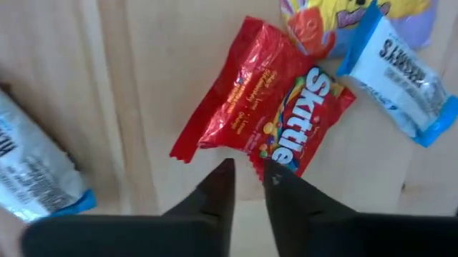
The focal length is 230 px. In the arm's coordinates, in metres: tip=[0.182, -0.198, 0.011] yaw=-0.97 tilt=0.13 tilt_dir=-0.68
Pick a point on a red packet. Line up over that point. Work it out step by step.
Red packet: at (265, 115)
Spot straight below the gripper: (249, 164)
Gap right in the image ≈ 0.008 m
Gap up in the image ≈ 0.025 m
Image right, in the arm's axes = (cos(yaw), sin(yaw)) = (cos(-0.97), sin(-0.97)) = (0.565, -0.825)
Image up, in the arm's axes = (-sin(yaw), cos(yaw)) = (0.825, 0.565)
Move = gap right × image right + gap up × image up = 0.008 × (0.565, -0.825) + 0.025 × (0.825, 0.565) = (0.025, 0.008) m
Goal = tip + move = (0.182, -0.198) + (0.025, 0.008) = (0.207, -0.190) m
Distance to move = √(0.025² + 0.008²) = 0.026 m
Lined up to begin with (within 0.02 m)? 0.026 ≥ 0.02, so no
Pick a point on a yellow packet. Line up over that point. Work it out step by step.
Yellow packet: at (343, 18)
Spot straight below the gripper: (249, 164)
Gap right in the image ≈ 0.046 m
Gap up in the image ≈ 0.069 m
Image right, in the arm's axes = (cos(yaw), sin(yaw)) = (cos(-0.97), sin(-0.97)) = (0.565, -0.825)
Image up, in the arm's axes = (-sin(yaw), cos(yaw)) = (0.825, 0.565)
Move = gap right × image right + gap up × image up = 0.046 × (0.565, -0.825) + 0.069 × (0.825, 0.565) = (0.083, 0.001) m
Goal = tip + move = (0.182, -0.198) + (0.083, 0.001) = (0.265, -0.197) m
Distance to move = √(0.083² + 0.001²) = 0.083 m
Lined up to begin with (within 0.02 m)? 0.083 ≥ 0.02, so no
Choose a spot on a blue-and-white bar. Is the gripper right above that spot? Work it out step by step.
Blue-and-white bar: at (401, 68)
Spot straight below the gripper: (249, 164)
Gap right in the image ≈ 0.074 m
Gap up in the image ≈ 0.046 m
Image right, in the arm's axes = (cos(yaw), sin(yaw)) = (cos(-0.97), sin(-0.97)) = (0.565, -0.825)
Image up, in the arm's axes = (-sin(yaw), cos(yaw)) = (0.825, 0.565)
Move = gap right × image right + gap up × image up = 0.074 × (0.565, -0.825) + 0.046 × (0.825, 0.565) = (0.080, -0.035) m
Goal = tip + move = (0.182, -0.198) + (0.080, -0.035) = (0.262, -0.233) m
Distance to move = √(0.080² + (-0.035)²) = 0.087 m
Lined up (within 0.02 m)? 0.087 ≥ 0.02, so no
